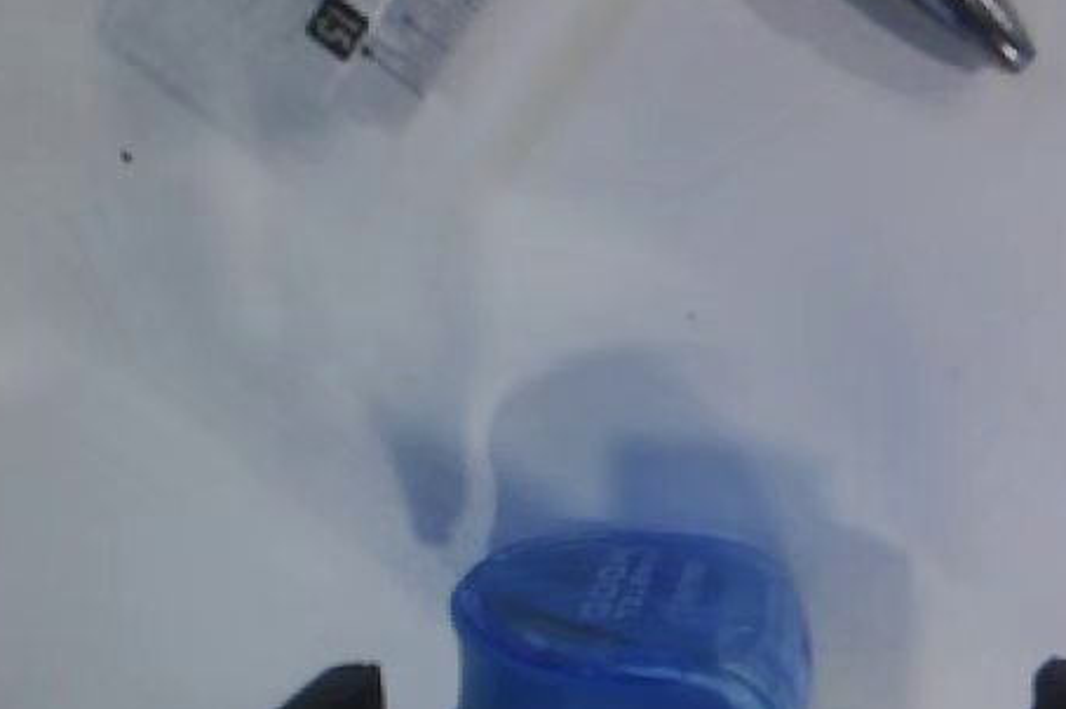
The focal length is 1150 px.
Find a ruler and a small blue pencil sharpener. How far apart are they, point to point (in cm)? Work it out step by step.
Ruler: at (275, 19), depth ≈ 12.6 cm
Small blue pencil sharpener: at (637, 665), depth ≈ 11.2 cm
Difference across the image ≈ 7.8 cm
Depth difference = 12.6 - 11.2 = 1.4 cm
Distance = sqrt(difference across the image^2 + depth difference^2) = sqrt(7.8^2 + 1.4^2) = 7.9 cm
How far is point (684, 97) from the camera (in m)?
0.13
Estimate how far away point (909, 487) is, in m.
0.14
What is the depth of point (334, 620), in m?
0.15
